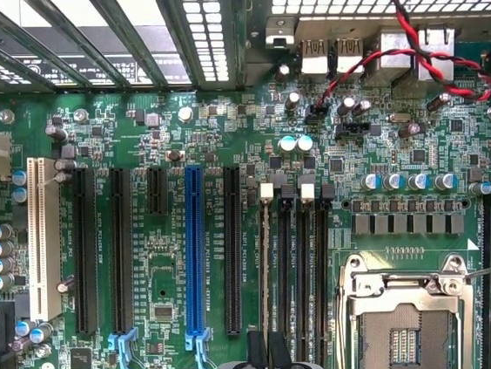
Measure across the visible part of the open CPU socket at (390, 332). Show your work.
Actual span ≈ 7.6 cm
Edges: (336, 332), (472, 332)
Apparent span = 472 - 336 = 136 px
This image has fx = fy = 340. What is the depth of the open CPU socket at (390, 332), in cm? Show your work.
Depth = focal length * actual span / apparent span = 340 * 7.6 / 136 = 19.0 cm
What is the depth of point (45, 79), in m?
0.17
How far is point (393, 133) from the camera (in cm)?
19.0
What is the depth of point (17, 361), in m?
0.19
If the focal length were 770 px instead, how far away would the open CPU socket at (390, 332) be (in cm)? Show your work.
Depth = focal length * actual span / apparent span = 770 * 7.6 / 136 = 43.0 cm
